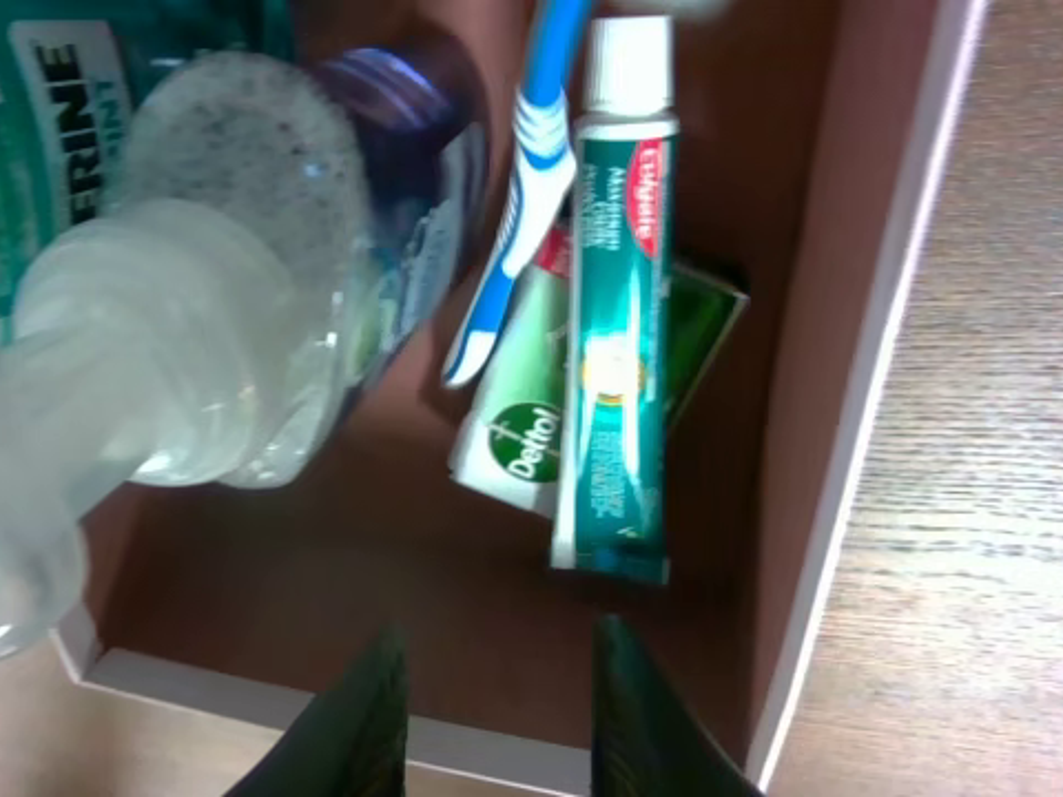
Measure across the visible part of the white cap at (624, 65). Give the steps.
Real size ≈ 1.8 cm
Edges: (590, 65), (672, 65)
Size in the image = 672 − 590 = 82 px
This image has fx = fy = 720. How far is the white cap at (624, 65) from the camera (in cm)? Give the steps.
Depth = focal length × real size / size in the image = 720 × 1.8 / 82 = 15.8 cm
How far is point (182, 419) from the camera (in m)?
0.100
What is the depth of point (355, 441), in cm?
25.9
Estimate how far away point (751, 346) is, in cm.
20.8
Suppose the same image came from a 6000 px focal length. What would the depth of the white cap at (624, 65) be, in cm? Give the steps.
Depth = focal length × real size / size in the image = 6000 × 1.8 / 82 = 131.7 cm
